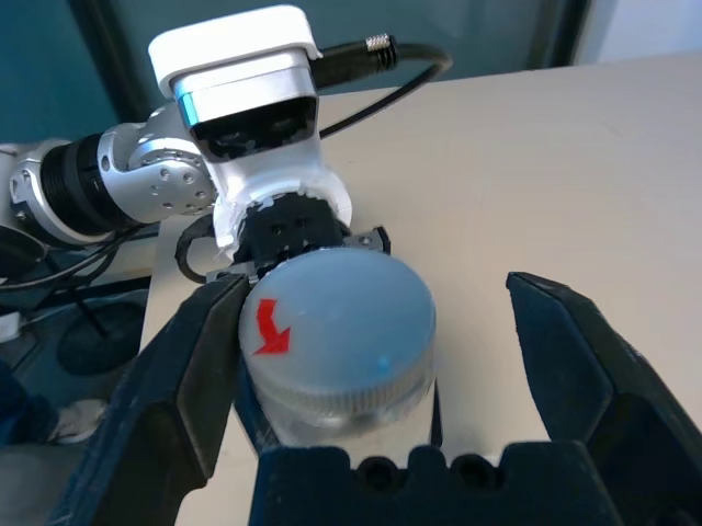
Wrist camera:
Query: How much extra distance from the camera does pixel x=207, y=125 have compared with pixel x=553, y=420? (in cm) Number only.
Result: 6.5
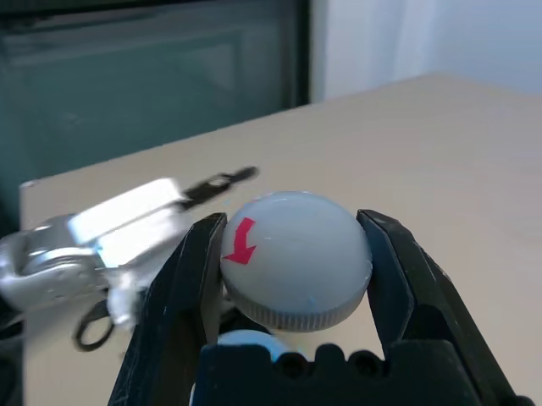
Query: How much extra distance from the camera does pixel x=88, y=386 have compared with the pinkish-red curved arrow at x=241, y=242? (in cm) Number only.
Result: 21.9
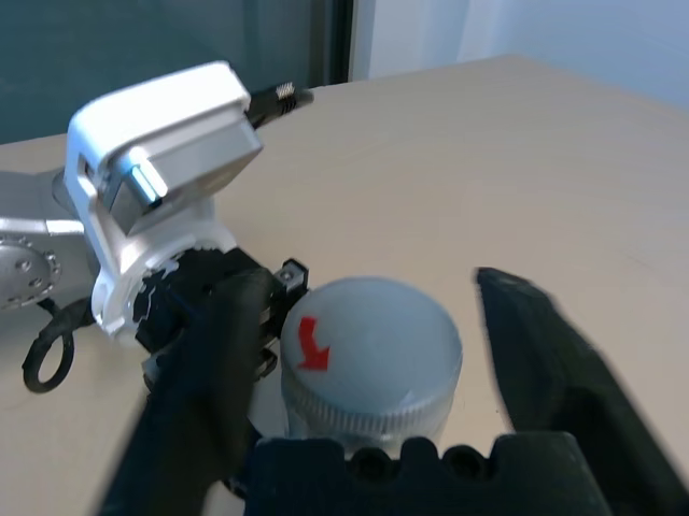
Query: How much extra distance from the camera does pixel x=465, y=315 have compared with pixel x=427, y=446? (in cm) Number only.
Result: 31.4
